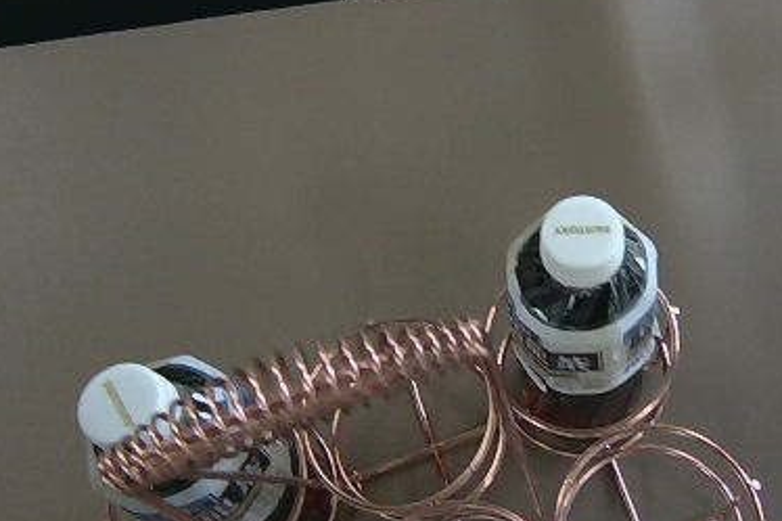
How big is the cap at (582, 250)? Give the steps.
Actual span ≈ 3.7 cm
Endpoints: (582, 195), (582, 287)
Span in the image = 287 − 195 = 92 px
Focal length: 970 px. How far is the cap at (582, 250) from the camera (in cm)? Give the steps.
Distance = focal length × actual span ÷ span in the image = 970 × 3.7 ÷ 92 = 39.0 cm
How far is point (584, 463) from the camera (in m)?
0.53
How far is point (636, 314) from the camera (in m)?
0.41
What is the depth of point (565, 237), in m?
0.38
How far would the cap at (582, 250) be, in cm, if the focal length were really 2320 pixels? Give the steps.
Distance = focal length × actual span ÷ span in the image = 2320 × 3.7 ÷ 92 = 93.3 cm
